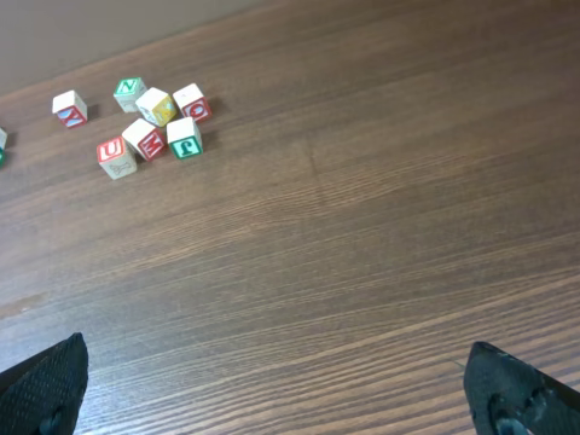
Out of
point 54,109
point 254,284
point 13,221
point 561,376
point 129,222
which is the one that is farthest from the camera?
point 54,109

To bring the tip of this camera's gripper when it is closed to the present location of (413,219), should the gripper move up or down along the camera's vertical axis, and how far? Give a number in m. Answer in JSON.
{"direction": "up", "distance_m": 0.033}

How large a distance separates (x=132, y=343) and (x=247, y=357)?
4.08 inches

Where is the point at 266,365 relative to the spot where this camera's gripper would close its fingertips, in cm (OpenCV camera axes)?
(-1.5, 8.1, 20.9)

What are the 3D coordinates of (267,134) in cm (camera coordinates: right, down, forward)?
(-2.5, -9.1, 43.1)

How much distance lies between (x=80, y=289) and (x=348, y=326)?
255mm

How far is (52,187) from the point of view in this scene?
0.45m

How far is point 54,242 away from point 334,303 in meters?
0.30

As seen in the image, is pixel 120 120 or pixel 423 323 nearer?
pixel 423 323

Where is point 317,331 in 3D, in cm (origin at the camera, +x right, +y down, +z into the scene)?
(2.1, 9.0, 31.1)

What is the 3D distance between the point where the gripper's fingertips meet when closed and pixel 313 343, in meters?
0.22

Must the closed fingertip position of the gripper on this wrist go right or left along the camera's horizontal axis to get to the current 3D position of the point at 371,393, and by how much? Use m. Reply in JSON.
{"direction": "right", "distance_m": 0.062}

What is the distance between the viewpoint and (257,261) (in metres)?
0.35

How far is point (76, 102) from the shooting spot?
487mm

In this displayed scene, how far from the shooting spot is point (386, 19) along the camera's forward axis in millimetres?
501

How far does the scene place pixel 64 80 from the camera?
561mm

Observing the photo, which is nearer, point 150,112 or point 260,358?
point 260,358

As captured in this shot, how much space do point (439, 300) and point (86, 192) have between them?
38.0cm

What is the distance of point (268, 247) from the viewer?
35.8 centimetres

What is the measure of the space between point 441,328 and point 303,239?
0.436 ft

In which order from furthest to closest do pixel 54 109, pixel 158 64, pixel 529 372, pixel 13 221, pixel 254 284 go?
1. pixel 158 64
2. pixel 54 109
3. pixel 13 221
4. pixel 254 284
5. pixel 529 372

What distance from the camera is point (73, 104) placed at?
480 mm

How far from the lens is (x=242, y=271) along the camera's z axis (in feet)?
1.15

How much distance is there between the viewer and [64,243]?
40.2cm

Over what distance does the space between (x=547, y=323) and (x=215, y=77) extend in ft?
1.43

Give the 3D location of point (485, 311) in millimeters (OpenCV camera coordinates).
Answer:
(146, 70, 298)
